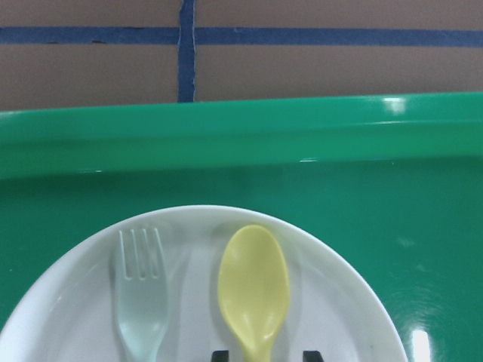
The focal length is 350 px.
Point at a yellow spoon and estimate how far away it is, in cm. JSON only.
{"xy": [254, 283], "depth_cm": 15.8}
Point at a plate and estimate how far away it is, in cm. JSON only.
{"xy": [339, 302], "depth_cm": 16.5}
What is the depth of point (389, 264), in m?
0.177
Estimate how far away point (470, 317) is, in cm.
17.6
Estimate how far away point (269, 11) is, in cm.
18.9
